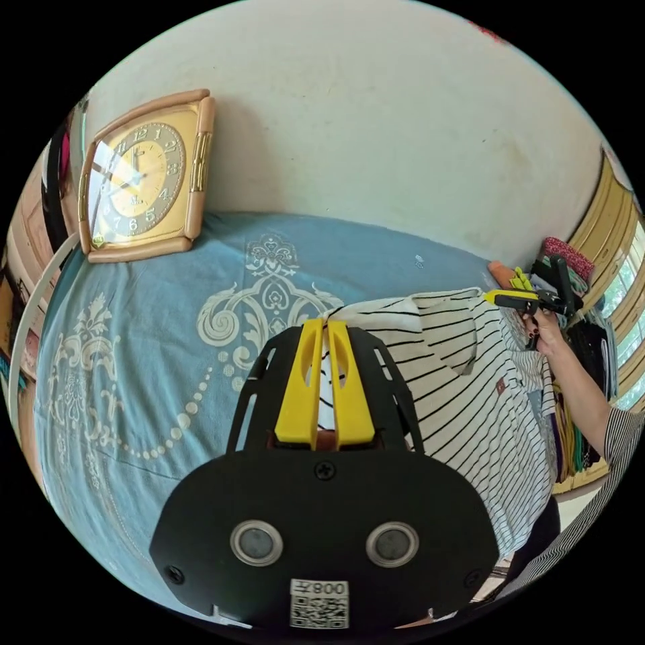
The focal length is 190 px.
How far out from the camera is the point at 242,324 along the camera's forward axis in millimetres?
276

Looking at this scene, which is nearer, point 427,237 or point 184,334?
point 184,334

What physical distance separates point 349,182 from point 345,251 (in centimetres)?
22.6

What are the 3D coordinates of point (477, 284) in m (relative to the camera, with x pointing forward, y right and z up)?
(0.561, 0.570, 0.164)

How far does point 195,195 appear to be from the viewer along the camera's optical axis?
0.26 m

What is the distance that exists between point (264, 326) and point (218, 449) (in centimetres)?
18.6

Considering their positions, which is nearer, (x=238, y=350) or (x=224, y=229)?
(x=238, y=350)

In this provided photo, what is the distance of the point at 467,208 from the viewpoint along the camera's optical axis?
520 mm

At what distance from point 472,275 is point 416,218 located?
31.4 cm

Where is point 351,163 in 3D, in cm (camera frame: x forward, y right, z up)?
(38.4, 6.8, 43.9)

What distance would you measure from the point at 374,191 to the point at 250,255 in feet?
1.34

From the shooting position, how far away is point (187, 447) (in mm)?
166

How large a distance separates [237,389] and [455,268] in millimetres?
734

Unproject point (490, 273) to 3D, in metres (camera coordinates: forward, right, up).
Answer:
(0.677, 0.798, 0.263)

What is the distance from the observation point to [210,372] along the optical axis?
22.6 centimetres

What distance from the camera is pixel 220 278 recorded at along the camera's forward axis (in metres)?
0.31

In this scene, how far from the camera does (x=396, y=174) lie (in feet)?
1.37

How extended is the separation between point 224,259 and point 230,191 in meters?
0.23

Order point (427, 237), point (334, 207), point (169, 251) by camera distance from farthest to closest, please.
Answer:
point (427, 237) > point (334, 207) > point (169, 251)

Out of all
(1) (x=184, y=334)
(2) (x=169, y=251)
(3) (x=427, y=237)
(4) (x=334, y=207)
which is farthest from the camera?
(3) (x=427, y=237)

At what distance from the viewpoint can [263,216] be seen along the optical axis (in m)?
0.44

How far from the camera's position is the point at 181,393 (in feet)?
0.65

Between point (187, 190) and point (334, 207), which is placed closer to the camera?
point (187, 190)
